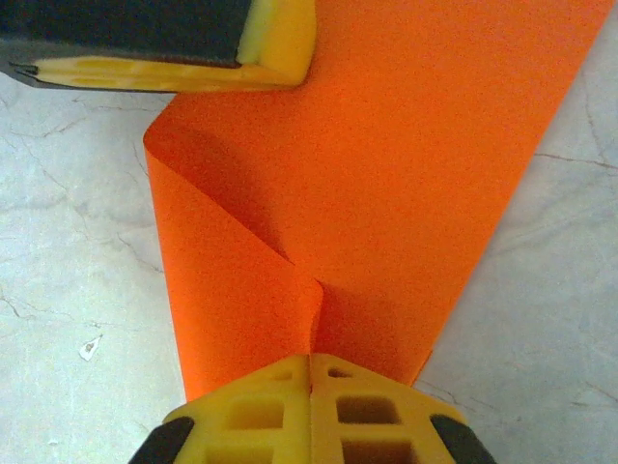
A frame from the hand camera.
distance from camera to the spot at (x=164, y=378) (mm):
114
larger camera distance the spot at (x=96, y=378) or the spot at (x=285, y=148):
spot at (x=96, y=378)
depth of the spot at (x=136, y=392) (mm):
118
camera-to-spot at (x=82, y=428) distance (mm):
124
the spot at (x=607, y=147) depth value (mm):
80
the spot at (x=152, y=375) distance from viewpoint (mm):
116
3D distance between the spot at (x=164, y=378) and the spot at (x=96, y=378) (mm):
28
